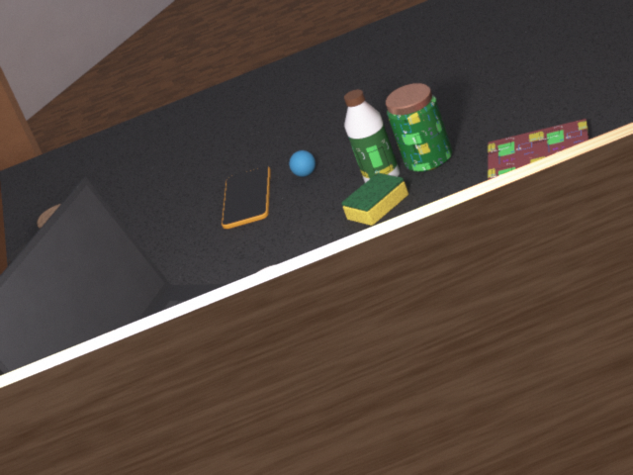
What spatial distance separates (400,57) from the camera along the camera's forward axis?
2.989 meters

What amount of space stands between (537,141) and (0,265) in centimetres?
218.3

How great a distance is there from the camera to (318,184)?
8.857ft

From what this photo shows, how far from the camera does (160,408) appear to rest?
1.745 meters

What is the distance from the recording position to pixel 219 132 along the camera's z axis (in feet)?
9.766

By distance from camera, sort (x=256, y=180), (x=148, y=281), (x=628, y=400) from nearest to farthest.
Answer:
(x=628, y=400), (x=148, y=281), (x=256, y=180)

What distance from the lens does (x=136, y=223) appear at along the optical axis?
279.1cm

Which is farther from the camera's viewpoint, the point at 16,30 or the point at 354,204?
the point at 16,30

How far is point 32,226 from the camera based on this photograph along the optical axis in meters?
2.907

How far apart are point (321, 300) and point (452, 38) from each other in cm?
135.3

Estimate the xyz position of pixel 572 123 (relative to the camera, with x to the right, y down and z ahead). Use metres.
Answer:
(0.395, -0.176, 2.581)

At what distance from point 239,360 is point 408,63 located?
1318mm

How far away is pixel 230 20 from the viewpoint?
18.344 feet

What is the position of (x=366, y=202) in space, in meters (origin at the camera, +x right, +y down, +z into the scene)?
(0.076, -0.053, 2.538)

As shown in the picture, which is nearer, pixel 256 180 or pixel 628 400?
pixel 628 400

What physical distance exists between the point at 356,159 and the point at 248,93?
41.5 cm

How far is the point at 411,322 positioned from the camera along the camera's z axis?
175.9 cm
